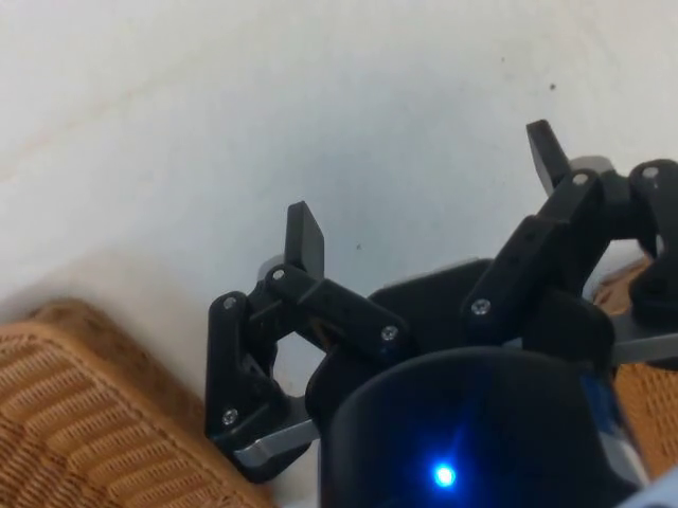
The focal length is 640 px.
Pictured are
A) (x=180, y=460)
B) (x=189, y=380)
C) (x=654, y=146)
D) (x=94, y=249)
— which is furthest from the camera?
(x=180, y=460)

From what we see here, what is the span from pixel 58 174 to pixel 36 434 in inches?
10.03

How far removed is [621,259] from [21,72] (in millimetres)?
377

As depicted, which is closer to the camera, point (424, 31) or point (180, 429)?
point (424, 31)

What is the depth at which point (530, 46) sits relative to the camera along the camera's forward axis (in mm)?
339

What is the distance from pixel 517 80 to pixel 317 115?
11.1cm

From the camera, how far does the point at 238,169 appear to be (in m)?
0.39

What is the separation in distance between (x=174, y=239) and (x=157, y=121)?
0.08m

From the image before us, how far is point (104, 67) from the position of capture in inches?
14.01

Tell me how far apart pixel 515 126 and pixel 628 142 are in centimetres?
6.6

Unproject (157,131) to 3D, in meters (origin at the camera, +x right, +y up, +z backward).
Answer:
(-0.107, 0.078, -0.378)

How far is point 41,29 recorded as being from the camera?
0.34m

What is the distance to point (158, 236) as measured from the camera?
42.4cm

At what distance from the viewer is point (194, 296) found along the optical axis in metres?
0.45

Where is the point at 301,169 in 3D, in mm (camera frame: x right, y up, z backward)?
(-24, 58, -389)

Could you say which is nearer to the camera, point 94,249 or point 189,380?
point 94,249

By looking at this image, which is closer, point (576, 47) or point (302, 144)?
point (576, 47)

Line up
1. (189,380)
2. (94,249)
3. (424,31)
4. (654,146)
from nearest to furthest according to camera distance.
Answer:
(424,31)
(654,146)
(94,249)
(189,380)

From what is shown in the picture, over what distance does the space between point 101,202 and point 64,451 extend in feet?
0.85

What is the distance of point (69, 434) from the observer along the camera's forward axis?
0.54m

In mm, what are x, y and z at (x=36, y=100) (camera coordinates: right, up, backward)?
(-173, 94, -370)

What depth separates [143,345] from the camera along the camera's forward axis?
48.7cm

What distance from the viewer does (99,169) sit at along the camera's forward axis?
0.40 meters
